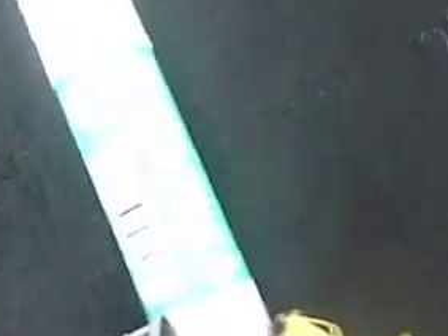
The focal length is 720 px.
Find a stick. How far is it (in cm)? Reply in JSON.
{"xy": [135, 152], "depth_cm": 14.0}
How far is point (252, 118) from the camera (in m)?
0.164
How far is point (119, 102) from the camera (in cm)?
14.5
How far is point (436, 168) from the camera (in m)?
0.168
